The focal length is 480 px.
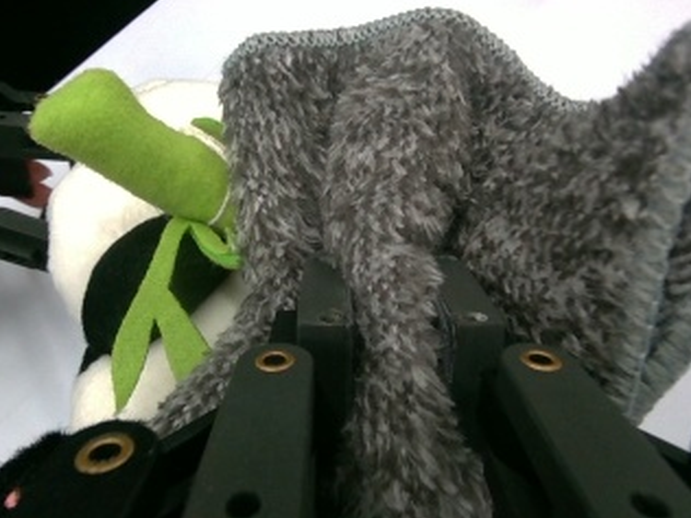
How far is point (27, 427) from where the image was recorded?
25.5cm

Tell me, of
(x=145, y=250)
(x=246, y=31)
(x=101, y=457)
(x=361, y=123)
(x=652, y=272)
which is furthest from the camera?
(x=246, y=31)

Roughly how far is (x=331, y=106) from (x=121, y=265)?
0.236ft

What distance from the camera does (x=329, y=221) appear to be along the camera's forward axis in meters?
0.097

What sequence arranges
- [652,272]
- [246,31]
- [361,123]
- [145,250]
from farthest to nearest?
1. [246,31]
2. [145,250]
3. [361,123]
4. [652,272]

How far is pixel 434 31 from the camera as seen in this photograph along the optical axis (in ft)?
0.334

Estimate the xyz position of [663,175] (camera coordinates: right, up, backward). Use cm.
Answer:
(5.1, 1.3, -7.6)

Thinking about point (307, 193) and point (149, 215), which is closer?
point (307, 193)

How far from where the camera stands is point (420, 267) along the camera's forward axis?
87 mm

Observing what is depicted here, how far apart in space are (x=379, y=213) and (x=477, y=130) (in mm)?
36

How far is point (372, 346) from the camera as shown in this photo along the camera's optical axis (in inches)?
3.17

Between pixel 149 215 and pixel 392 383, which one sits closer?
pixel 392 383

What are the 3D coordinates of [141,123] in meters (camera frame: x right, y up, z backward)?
(-0.049, 0.033, -0.113)

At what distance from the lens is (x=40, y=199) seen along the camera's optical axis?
24.8 centimetres

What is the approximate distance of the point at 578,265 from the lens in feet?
0.278

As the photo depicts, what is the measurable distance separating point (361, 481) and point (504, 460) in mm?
22

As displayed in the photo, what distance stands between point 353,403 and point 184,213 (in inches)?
2.44

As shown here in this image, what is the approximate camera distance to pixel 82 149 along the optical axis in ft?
0.354

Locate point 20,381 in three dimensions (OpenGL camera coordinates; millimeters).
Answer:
(-189, -71, -273)

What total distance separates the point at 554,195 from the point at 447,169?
2.1 centimetres

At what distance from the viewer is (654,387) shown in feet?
0.274

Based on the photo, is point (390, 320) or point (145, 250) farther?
point (145, 250)

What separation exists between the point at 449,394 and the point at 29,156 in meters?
0.233
